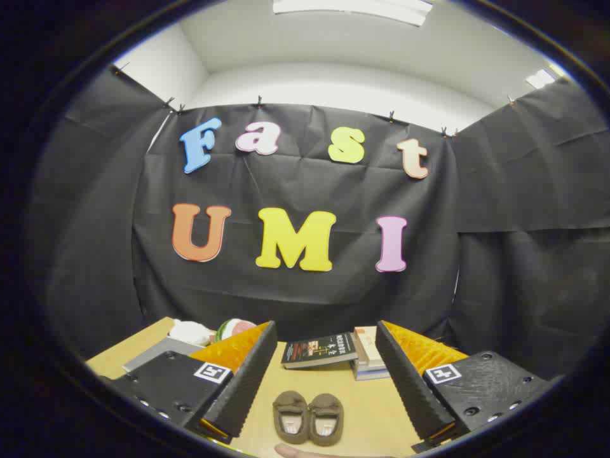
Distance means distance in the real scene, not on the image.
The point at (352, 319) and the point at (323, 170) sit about 839mm from each other.
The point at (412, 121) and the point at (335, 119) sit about 519mm from each other.
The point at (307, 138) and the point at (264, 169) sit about 298mm from each other.
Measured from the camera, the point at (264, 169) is 964mm away.
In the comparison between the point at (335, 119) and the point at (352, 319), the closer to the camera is the point at (352, 319).
